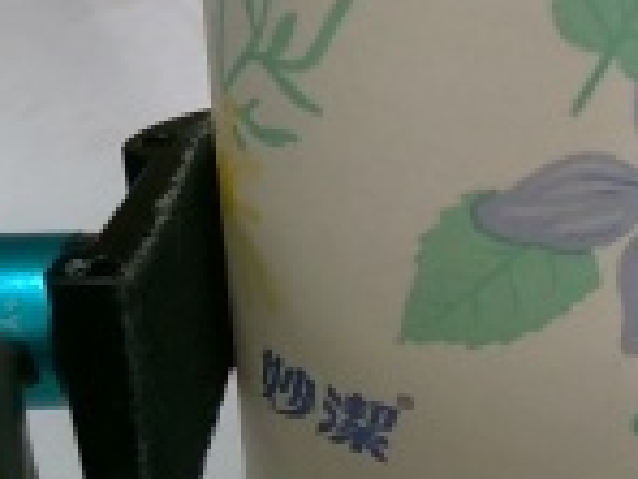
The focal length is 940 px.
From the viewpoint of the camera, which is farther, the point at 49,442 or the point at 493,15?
the point at 49,442

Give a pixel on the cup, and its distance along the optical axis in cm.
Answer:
(523, 144), 7.1 cm

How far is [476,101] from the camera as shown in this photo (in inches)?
2.78

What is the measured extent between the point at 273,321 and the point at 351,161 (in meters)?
0.020

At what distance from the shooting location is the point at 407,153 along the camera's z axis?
0.074 m

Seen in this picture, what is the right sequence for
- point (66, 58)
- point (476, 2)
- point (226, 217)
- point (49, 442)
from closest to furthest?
1. point (476, 2)
2. point (226, 217)
3. point (49, 442)
4. point (66, 58)

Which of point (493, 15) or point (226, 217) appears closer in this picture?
point (493, 15)

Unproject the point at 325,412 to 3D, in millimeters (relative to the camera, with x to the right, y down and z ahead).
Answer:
(1, 16, 88)

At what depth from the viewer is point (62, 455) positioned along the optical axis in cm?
19.0

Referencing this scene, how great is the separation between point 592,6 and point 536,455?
3.9 cm

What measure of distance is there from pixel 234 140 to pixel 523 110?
0.092ft

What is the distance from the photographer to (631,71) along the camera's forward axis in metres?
0.068

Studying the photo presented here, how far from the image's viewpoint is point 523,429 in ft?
0.264

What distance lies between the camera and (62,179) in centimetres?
23.7

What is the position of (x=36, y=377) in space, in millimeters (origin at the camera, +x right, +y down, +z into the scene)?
(-24, 12, 83)

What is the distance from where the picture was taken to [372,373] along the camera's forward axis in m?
0.083

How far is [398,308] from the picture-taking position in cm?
7.9
